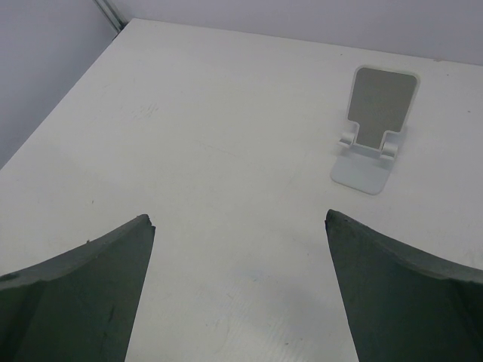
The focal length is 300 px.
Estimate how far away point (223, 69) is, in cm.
55.4
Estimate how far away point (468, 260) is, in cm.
30.5
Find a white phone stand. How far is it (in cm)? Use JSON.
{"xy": [383, 93], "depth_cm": 31.1}
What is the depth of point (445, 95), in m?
0.396
